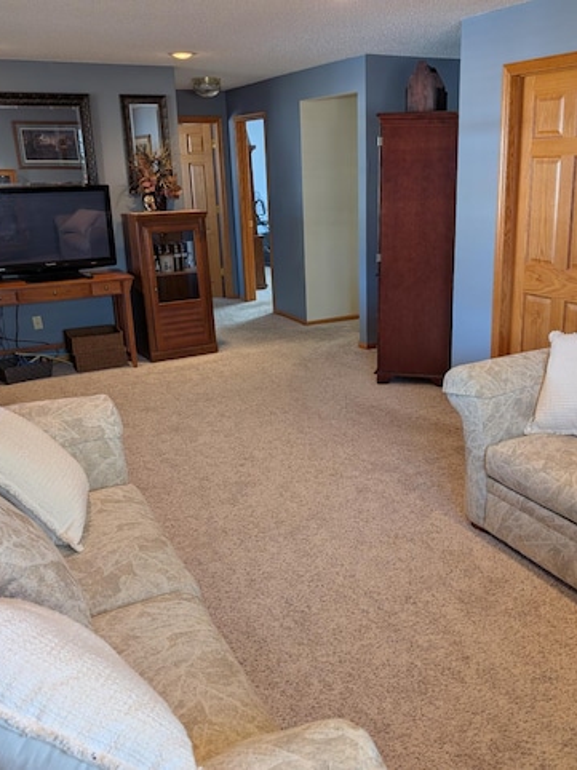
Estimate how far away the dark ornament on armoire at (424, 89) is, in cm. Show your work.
Opposite edges: (424, 60), (424, 112)
True size ≈ 33.7 cm
Size in pixels = 112 - 60 = 52 px
Focal length ≈ 720 px
Depth = focal length * true size / size in pixels = 720 * 33.7 / 52 = 466.6 cm
